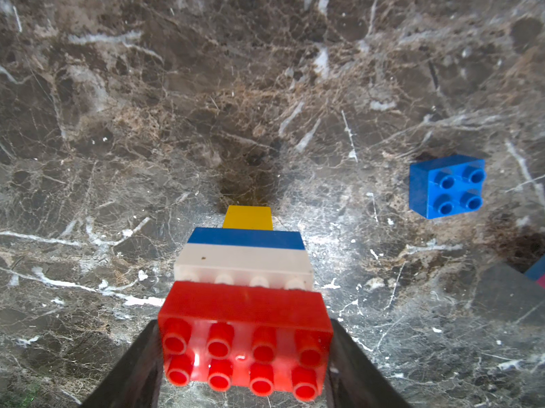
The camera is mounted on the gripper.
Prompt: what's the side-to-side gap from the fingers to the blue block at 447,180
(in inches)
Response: My estimate is 5.0 inches to the right.

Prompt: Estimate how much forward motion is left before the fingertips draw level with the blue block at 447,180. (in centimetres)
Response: About 6.9 centimetres.

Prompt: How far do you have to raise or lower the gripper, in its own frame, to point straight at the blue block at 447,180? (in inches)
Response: Go 1.5 inches up.

